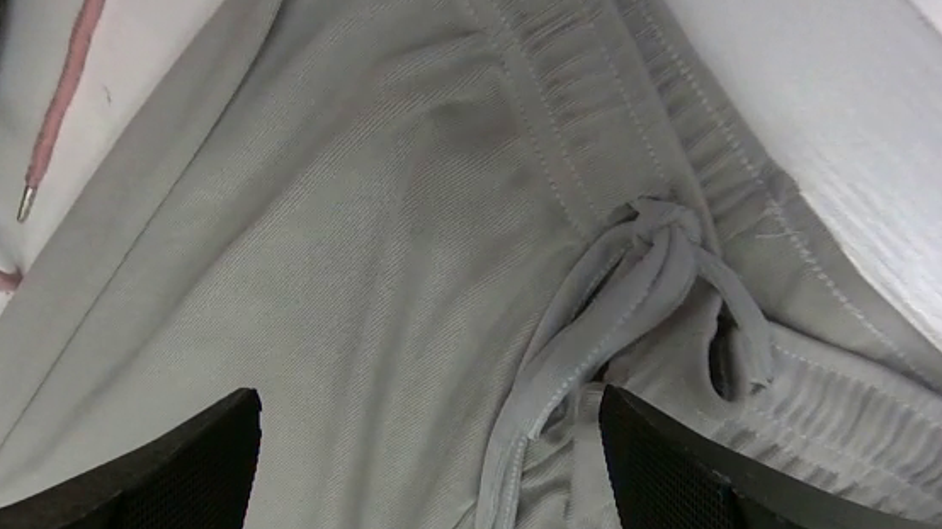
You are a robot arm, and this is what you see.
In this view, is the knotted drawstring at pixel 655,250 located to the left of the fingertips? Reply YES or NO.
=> NO
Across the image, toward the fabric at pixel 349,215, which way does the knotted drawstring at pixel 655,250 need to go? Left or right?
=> left
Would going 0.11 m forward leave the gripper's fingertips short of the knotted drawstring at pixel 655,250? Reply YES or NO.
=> NO
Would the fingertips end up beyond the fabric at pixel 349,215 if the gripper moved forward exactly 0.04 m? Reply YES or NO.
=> NO
